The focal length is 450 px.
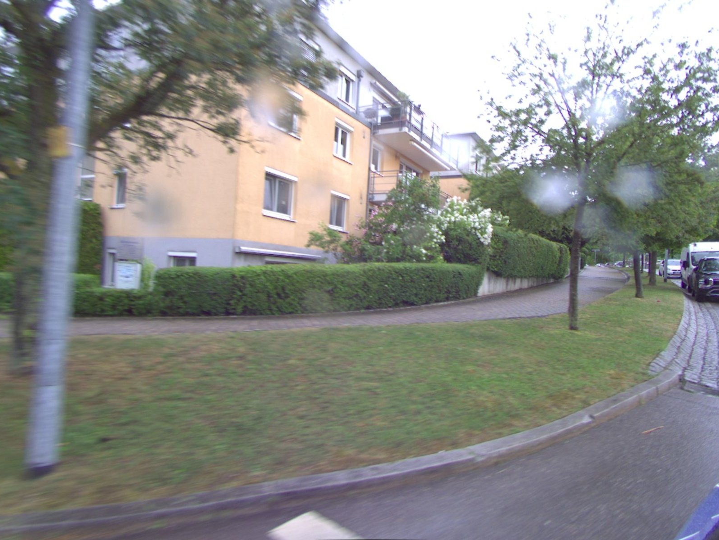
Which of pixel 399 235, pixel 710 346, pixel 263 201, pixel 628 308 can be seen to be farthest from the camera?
pixel 399 235

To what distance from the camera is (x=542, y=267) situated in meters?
19.1

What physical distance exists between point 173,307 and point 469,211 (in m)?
10.4

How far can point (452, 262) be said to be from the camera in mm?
13079

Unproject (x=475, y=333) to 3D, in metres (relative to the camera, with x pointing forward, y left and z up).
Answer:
(6.89, -1.81, -0.94)

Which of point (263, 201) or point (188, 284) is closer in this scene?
point (188, 284)

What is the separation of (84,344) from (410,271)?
776 centimetres

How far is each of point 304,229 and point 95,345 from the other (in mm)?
10614

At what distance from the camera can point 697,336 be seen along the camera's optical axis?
849 centimetres

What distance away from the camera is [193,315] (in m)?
10.2

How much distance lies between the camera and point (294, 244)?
15.4 meters

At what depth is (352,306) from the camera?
11.1m

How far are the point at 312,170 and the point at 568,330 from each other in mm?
11055

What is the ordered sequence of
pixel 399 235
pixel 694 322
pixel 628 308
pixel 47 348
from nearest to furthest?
pixel 47 348, pixel 694 322, pixel 628 308, pixel 399 235

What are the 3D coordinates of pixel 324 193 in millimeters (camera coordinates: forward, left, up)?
(16877, 1305, 2791)

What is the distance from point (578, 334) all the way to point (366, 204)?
43.7ft

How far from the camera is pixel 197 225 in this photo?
13865mm

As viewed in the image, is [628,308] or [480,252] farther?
[480,252]

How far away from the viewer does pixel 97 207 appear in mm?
16015

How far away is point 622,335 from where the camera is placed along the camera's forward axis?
7.28 meters

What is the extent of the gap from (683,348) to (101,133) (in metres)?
8.98

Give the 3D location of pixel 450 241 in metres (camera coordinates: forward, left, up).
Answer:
(14.33, -2.94, 0.90)
